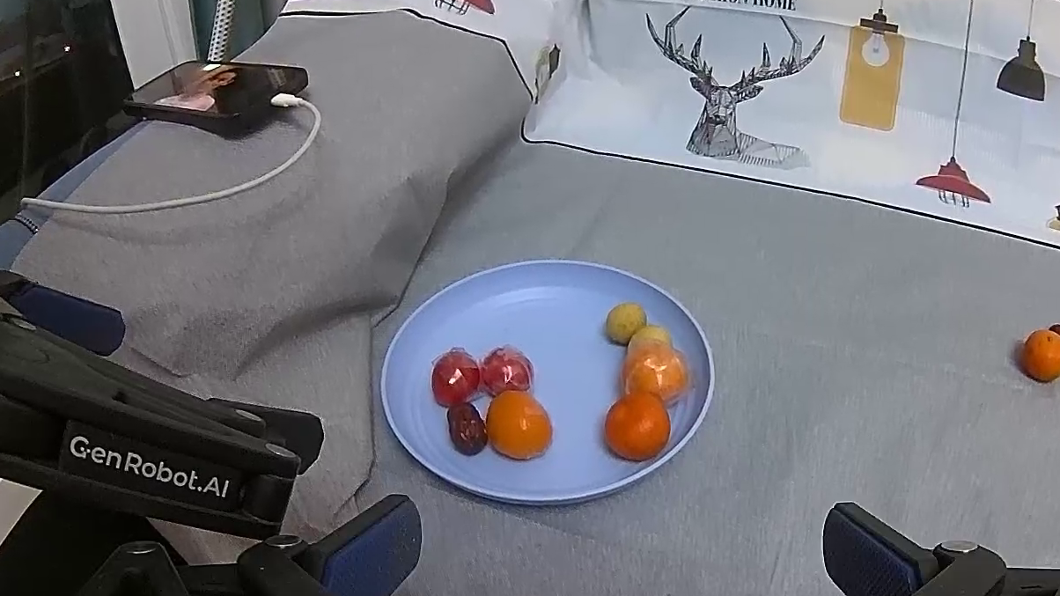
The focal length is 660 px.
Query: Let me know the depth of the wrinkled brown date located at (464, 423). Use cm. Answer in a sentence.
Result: The camera's distance to the wrinkled brown date located at (464, 423) comes out to 36.4 cm.
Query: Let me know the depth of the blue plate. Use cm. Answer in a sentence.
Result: The camera's distance to the blue plate comes out to 45.3 cm.
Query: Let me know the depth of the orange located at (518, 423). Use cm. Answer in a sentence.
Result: The camera's distance to the orange located at (518, 423) comes out to 35.5 cm.
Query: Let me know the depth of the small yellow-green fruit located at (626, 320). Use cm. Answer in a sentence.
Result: The camera's distance to the small yellow-green fruit located at (626, 320) comes out to 42.7 cm.
